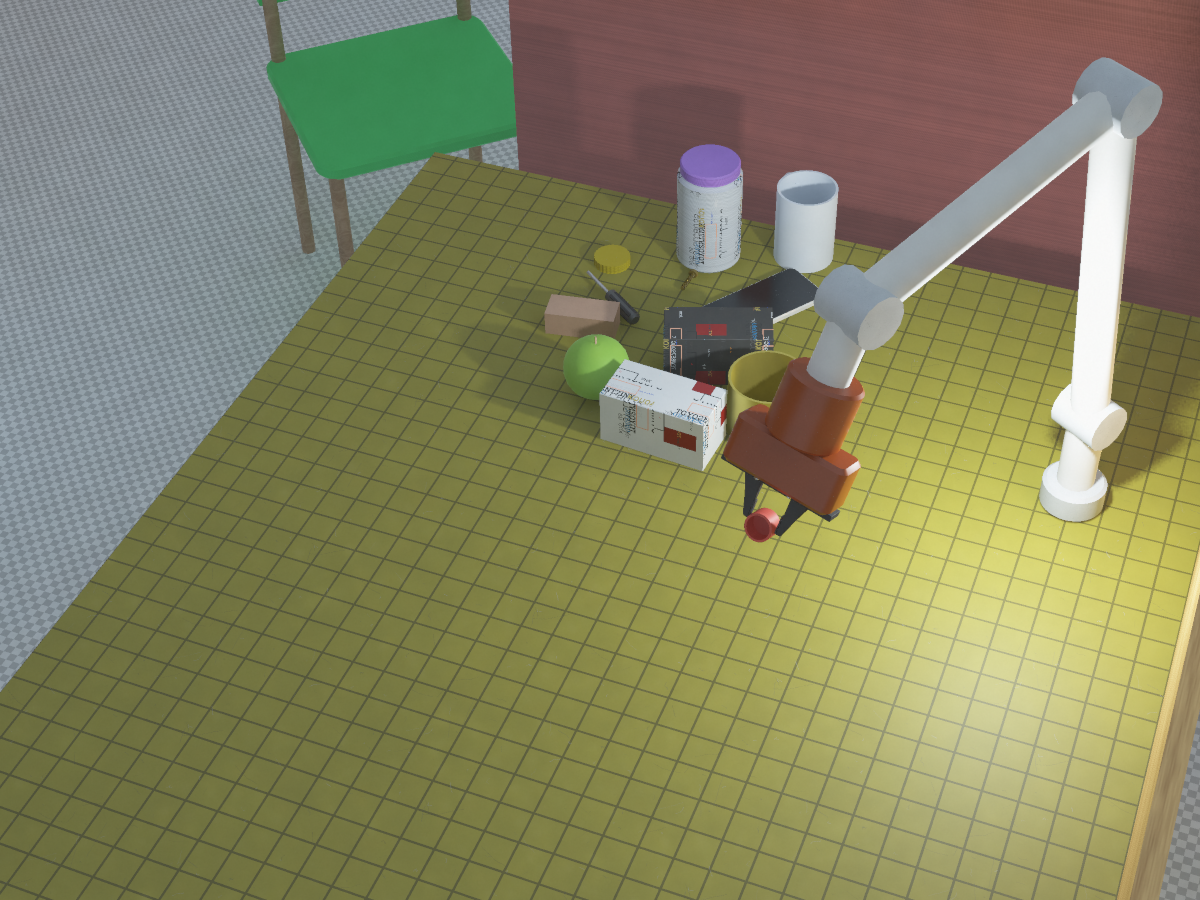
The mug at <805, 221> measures 0.07 m across.
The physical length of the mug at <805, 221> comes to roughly 0.13 m.
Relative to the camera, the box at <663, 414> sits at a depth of 2.10 m.
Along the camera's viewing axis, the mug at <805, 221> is 2.33 m out.
